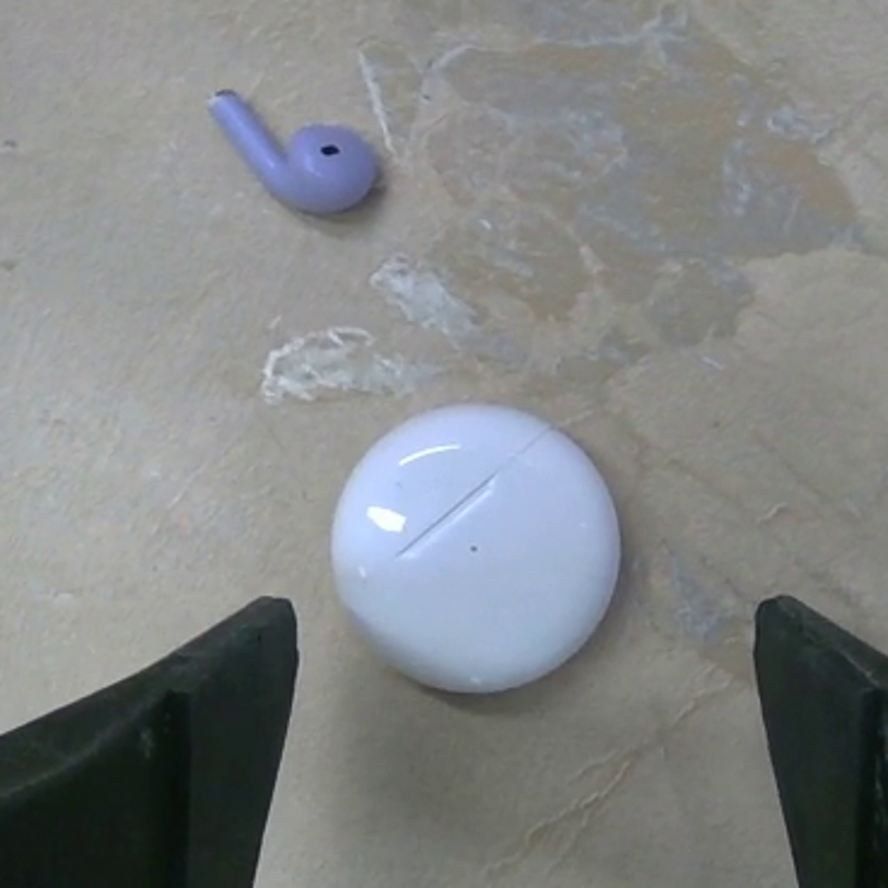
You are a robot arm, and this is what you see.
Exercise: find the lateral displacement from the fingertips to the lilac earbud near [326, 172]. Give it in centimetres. Should be 3.5 centimetres left.
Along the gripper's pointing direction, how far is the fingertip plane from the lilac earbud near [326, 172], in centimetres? About 7.1 centimetres along the axis.
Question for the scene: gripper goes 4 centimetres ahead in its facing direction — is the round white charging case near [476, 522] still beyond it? no
